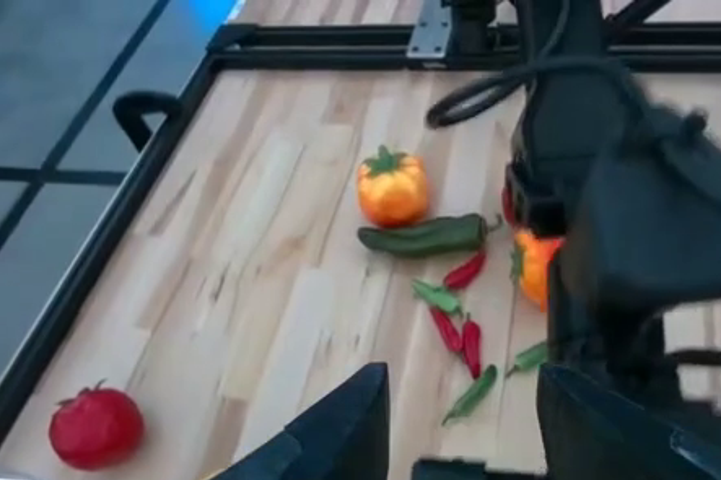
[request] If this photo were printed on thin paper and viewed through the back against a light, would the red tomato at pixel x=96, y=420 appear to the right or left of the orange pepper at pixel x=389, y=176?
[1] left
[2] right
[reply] [2]
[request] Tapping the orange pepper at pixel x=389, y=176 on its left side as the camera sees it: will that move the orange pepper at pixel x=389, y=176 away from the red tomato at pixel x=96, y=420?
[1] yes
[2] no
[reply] [1]
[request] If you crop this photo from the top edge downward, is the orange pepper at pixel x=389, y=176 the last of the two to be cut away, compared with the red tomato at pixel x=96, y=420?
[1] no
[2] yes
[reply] [1]
